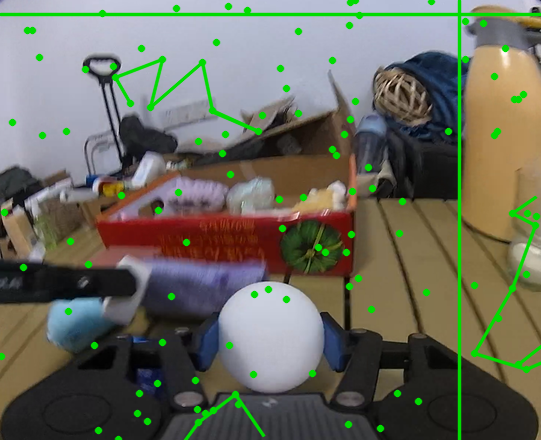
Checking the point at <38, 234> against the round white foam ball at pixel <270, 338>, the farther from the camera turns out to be the point at <38, 234>.
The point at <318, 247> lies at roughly 0.248 m from the camera.
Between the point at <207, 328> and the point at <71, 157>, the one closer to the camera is the point at <207, 328>.
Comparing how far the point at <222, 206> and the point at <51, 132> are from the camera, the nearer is the point at <222, 206>.
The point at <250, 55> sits 0.893 m from the camera.
